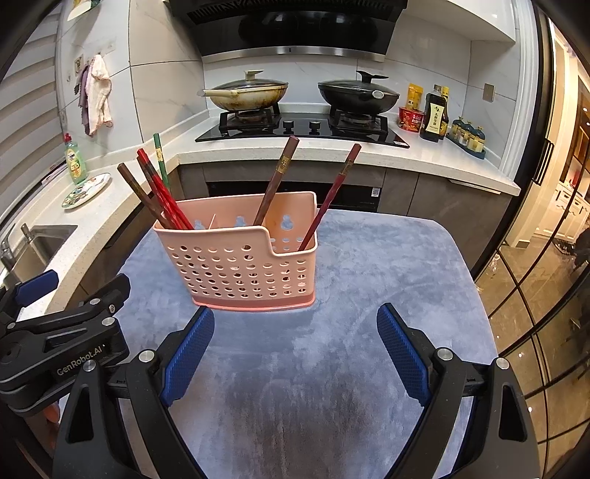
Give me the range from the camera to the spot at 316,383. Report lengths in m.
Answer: 0.234 meters.
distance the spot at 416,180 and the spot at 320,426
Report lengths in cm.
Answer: 72.4 centimeters.
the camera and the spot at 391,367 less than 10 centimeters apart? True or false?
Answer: False.
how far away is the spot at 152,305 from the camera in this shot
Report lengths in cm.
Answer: 31.0 centimeters.
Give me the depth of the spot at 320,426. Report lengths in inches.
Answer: 7.6 inches.
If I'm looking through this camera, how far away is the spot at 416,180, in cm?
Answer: 65.6 centimeters.
